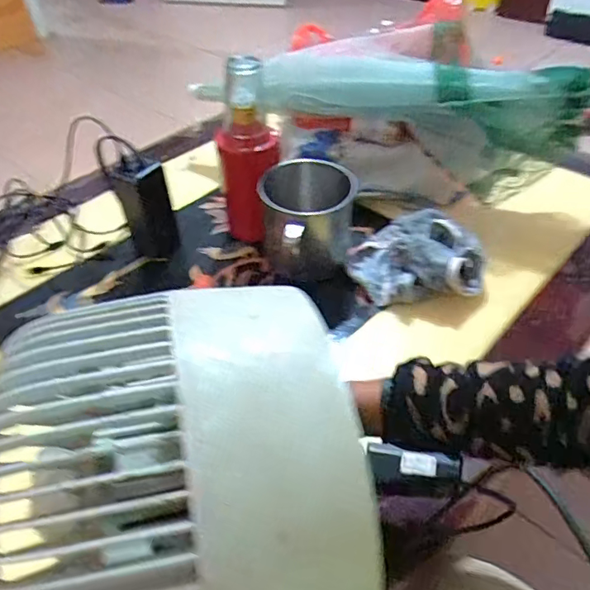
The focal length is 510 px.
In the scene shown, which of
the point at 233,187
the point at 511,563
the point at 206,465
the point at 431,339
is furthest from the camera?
the point at 511,563

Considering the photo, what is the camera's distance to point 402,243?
0.641 metres

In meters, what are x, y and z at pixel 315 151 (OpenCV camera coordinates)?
(0.031, -0.221, 0.787)

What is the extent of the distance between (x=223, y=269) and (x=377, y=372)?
250 mm

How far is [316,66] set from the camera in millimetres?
742

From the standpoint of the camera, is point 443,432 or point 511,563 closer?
point 443,432

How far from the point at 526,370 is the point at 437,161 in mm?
474

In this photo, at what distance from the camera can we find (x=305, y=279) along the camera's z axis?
689 millimetres

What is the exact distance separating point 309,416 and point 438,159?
0.647 metres

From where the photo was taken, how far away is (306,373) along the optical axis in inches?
8.33

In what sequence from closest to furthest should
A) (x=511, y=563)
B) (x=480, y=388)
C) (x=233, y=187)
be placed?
1. (x=480, y=388)
2. (x=233, y=187)
3. (x=511, y=563)

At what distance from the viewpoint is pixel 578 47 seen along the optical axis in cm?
226.5

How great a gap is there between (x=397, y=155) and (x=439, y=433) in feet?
1.675

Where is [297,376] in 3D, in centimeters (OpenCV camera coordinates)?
(0.1, 3.4, 21.0)

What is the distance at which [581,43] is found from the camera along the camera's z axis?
228.9cm

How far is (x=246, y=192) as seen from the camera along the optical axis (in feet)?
2.307

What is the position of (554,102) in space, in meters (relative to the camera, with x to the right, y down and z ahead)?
(0.330, -0.246, 0.653)

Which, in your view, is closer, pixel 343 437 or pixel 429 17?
pixel 343 437

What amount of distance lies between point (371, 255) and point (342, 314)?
9.5 centimetres

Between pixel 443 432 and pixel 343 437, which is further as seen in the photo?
pixel 443 432

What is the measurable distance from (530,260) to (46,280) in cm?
67.7

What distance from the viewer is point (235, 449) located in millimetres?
190

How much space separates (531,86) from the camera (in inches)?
25.68
